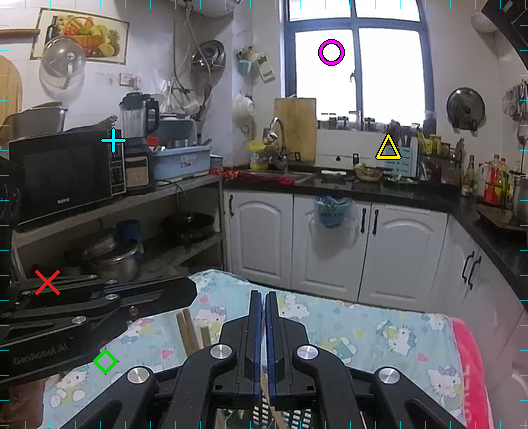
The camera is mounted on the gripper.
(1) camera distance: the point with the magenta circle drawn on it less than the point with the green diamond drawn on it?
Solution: nope
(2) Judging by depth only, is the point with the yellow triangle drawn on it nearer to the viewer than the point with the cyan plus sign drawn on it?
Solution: nope
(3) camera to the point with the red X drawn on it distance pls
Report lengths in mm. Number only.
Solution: 125
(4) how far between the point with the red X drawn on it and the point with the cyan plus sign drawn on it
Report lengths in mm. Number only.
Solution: 890
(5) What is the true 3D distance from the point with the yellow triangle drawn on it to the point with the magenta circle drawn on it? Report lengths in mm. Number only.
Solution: 850
